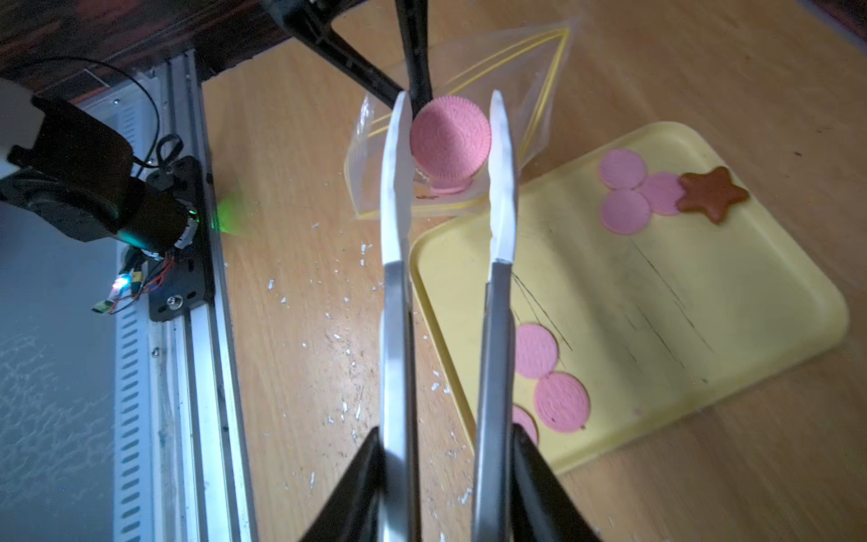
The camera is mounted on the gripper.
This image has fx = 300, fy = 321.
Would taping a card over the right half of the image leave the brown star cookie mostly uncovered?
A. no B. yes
A
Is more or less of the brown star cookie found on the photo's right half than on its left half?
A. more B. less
A
